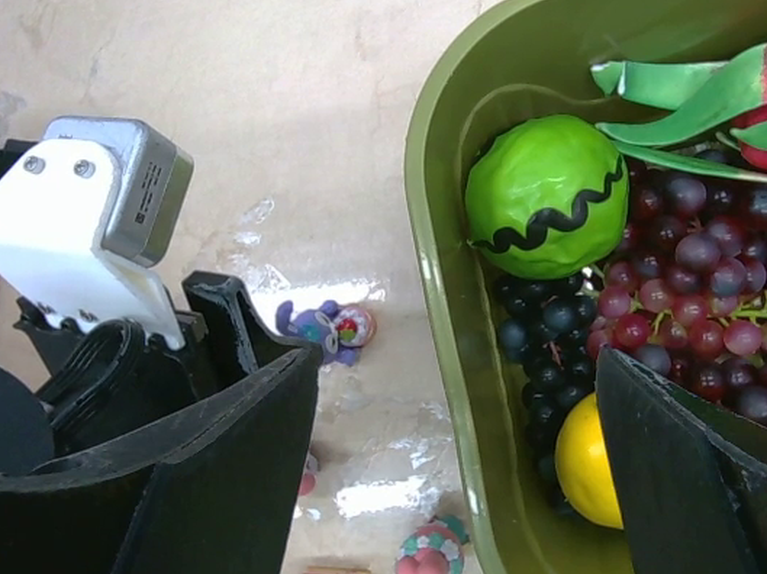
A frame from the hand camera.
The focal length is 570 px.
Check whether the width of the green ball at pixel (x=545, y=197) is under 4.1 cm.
Nope.

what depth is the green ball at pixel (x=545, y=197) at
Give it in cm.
25.2 cm.

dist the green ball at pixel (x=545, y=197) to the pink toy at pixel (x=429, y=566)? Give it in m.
0.218 m.

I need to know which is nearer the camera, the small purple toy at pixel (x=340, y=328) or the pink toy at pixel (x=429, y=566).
The pink toy.

